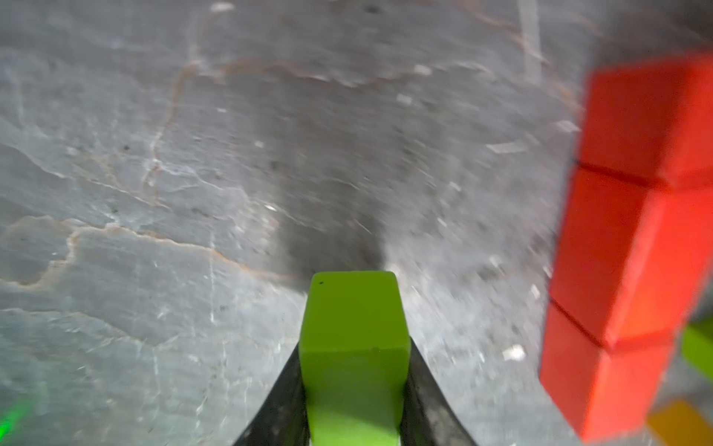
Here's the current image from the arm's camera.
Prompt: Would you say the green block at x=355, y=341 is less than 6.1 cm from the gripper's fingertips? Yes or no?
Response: Yes.

